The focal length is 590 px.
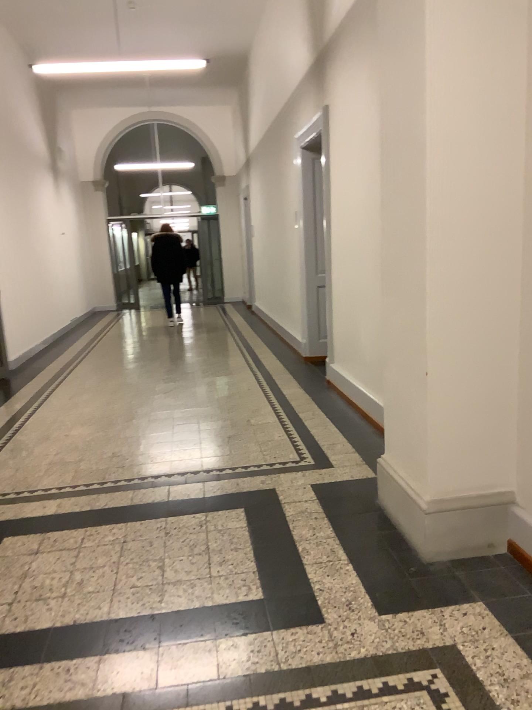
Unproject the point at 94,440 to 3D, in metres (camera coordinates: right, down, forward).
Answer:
(-1.24, 0.68, 4.27)

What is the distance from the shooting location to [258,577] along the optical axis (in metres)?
2.46

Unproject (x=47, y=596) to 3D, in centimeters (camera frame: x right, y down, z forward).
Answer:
(-89, 102, 240)

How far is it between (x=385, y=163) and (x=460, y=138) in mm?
411

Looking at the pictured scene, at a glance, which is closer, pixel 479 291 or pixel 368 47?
pixel 479 291

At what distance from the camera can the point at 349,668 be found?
190 centimetres

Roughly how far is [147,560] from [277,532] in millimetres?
619

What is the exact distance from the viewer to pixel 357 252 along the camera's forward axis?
462 cm

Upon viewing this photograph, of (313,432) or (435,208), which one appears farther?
(313,432)

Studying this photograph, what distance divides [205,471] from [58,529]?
0.95 m

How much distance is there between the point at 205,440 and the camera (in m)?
4.16

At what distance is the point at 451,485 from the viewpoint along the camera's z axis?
251 cm

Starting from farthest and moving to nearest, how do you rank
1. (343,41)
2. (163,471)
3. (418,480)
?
(343,41), (163,471), (418,480)

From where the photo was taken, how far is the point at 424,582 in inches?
92.4

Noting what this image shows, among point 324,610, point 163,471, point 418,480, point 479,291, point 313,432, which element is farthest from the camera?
point 313,432

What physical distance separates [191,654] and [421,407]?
129cm

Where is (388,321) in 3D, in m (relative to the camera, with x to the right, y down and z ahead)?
(0.59, -0.12, 2.80)

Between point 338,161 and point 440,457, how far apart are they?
119 inches

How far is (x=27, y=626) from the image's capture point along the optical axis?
221 cm

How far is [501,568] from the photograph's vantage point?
2.39 metres

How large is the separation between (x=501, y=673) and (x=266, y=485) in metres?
1.71

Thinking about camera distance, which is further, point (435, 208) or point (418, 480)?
point (418, 480)

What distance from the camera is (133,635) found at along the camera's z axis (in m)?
2.13
